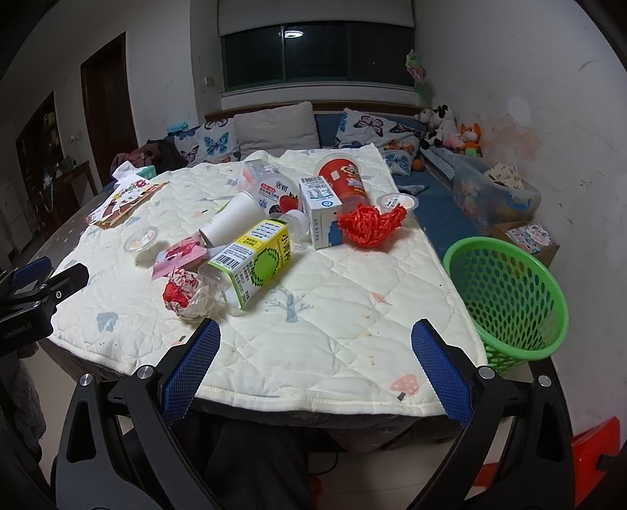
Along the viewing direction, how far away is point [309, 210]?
30.7 cm
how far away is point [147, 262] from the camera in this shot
32.6 cm
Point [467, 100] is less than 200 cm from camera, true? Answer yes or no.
yes
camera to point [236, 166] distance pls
67.6 cm
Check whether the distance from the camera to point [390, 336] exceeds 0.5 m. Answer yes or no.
no
